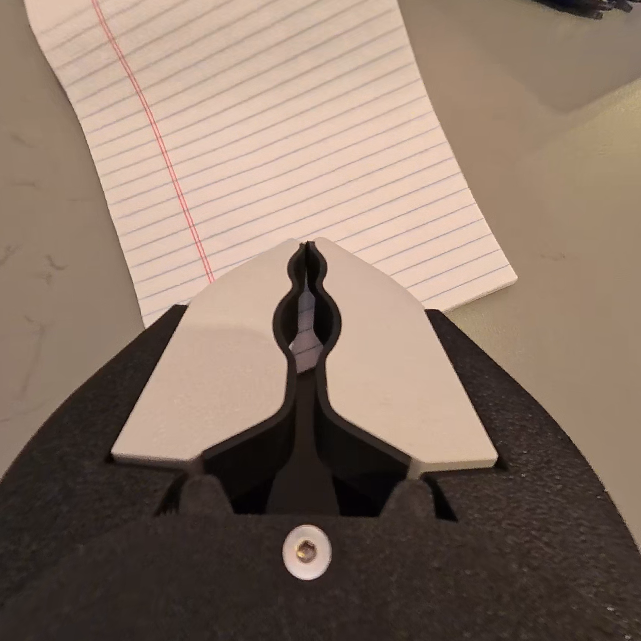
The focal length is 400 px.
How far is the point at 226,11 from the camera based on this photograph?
0.525ft

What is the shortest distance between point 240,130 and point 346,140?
43 mm

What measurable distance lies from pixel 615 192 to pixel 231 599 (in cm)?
18.3

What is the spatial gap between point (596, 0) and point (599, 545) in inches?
8.26

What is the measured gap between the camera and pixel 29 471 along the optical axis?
0.209ft

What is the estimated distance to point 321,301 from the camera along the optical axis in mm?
102

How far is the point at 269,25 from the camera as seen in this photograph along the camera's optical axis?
160mm

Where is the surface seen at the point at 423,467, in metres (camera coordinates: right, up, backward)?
(0.016, -0.022, -0.067)

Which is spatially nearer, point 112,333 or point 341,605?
point 341,605

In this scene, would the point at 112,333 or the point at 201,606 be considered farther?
the point at 112,333

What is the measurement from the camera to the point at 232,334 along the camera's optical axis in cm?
8.8

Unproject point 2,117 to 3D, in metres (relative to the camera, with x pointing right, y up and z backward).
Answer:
(-0.129, 0.083, -0.150)

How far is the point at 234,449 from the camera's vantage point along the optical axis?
6.8 cm

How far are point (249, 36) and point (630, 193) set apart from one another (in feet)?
0.551

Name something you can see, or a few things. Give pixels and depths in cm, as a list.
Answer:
- white lined notepad (246, 79): 15.6 cm

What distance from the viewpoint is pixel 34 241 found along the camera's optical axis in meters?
0.145

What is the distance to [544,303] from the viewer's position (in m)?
0.149
